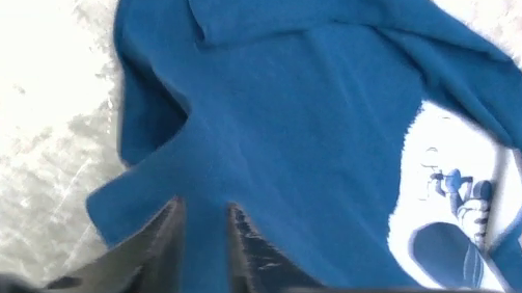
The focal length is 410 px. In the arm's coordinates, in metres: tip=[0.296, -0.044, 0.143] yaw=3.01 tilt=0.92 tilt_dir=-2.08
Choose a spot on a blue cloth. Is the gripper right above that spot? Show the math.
Blue cloth: pixel (282, 60)
Spot straight below the gripper: (129, 180)
Offset right in the picture: about 0.115 m
Offset up in the picture: about 0.087 m
Picture right, in the arm's axes = (cos(yaw), sin(yaw)) = (cos(3.01), sin(3.01)) = (-0.991, 0.131)
Picture up, in the arm's axes = (-sin(yaw), cos(yaw)) = (-0.131, -0.991)
Move = offset right * picture right + offset up * picture up = 0.115 * (-0.991, 0.131) + 0.087 * (-0.131, -0.991) = (-0.125, -0.071) m
Target = tip + move = (0.296, -0.044) + (-0.125, -0.071) = (0.171, -0.115) m
Distance to move = sqrt((-0.125)^2 + (-0.071)^2) = 0.144 m
Lined up (within 0.02 m)? 0.144 >= 0.02, so no
